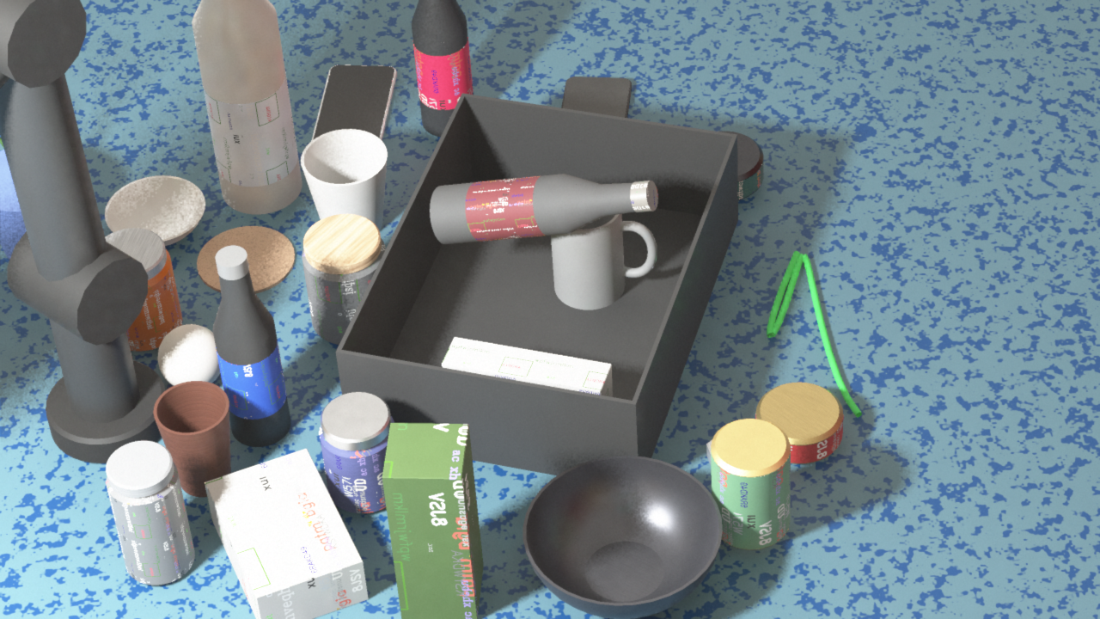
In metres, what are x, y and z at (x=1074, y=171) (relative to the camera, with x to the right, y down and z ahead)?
(0.564, -0.148, 3.054)

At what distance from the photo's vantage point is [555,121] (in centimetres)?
299.8

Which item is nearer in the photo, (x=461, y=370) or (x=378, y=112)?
(x=461, y=370)

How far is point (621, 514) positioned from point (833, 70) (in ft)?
2.351

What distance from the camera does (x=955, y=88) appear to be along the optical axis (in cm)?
316.3

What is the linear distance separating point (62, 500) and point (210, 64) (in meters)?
0.484

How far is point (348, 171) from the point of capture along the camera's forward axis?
3048 mm

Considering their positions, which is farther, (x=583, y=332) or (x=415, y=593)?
(x=583, y=332)

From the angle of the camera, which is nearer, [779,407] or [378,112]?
[779,407]

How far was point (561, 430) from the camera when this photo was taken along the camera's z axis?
272.6cm

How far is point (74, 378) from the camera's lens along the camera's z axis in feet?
9.099

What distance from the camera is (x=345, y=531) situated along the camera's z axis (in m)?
2.662

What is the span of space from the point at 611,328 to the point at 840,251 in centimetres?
26.4

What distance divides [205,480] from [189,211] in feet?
1.364

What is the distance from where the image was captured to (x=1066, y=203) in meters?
3.018

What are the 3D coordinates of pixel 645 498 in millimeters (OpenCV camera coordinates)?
(91, 180, 2711)

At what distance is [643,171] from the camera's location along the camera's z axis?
9.879 feet
